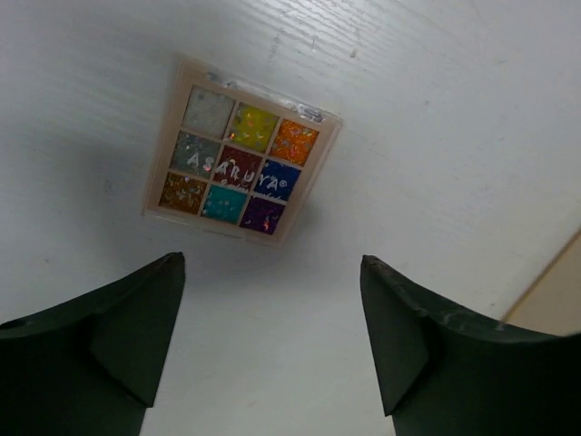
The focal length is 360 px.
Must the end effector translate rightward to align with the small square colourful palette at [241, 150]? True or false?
False

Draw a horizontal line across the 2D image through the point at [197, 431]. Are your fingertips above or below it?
Above

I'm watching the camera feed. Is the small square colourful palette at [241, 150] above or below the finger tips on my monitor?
Above

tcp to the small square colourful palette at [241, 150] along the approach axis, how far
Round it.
4 cm

